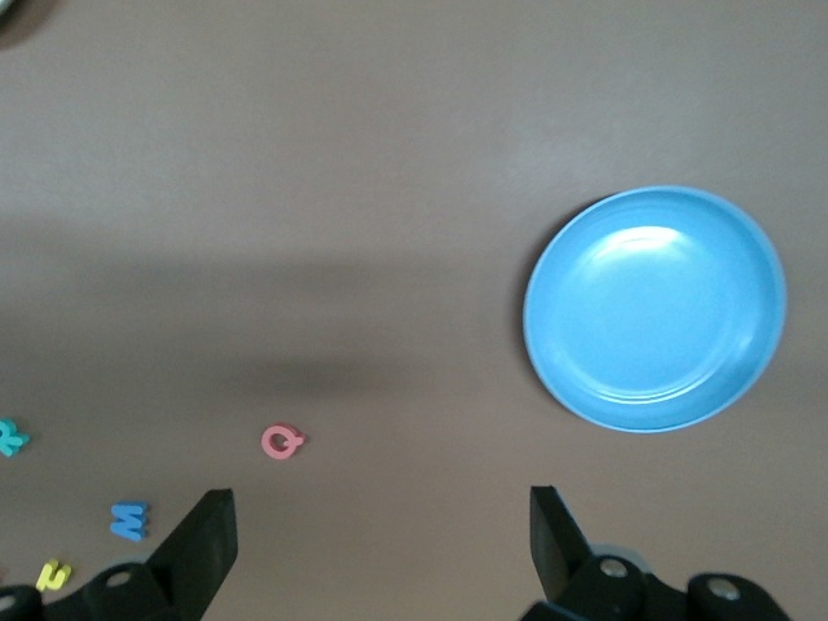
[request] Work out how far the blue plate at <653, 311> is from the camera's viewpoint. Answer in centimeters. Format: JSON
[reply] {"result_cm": 41.1}
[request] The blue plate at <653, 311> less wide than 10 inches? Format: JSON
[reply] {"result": true}
